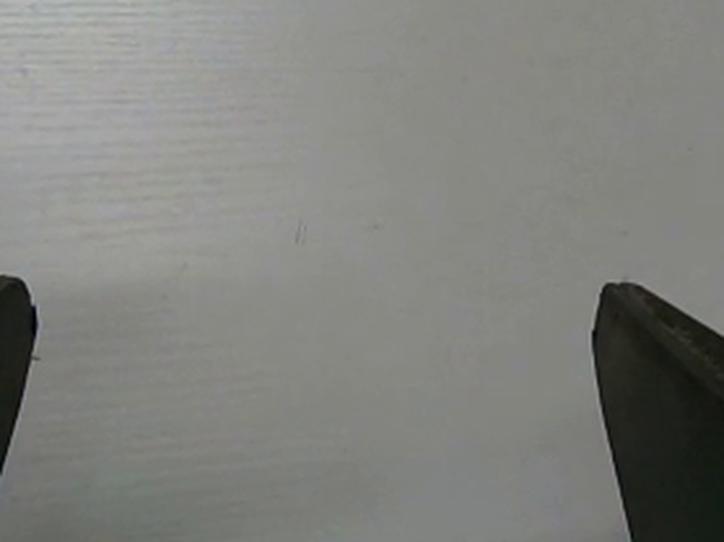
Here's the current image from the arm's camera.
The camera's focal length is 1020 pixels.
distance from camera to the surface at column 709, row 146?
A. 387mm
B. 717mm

A

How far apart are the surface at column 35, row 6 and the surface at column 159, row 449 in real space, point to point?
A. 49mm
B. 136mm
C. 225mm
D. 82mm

B

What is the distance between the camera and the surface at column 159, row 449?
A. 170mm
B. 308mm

B

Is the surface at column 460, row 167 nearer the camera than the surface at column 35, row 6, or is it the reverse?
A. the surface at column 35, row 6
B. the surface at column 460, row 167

A

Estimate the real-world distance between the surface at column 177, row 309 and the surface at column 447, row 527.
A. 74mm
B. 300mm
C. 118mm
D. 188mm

C

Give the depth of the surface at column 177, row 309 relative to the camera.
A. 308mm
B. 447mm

A

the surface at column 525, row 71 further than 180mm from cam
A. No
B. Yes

B

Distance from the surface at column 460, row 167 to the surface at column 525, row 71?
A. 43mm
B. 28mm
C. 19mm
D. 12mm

A

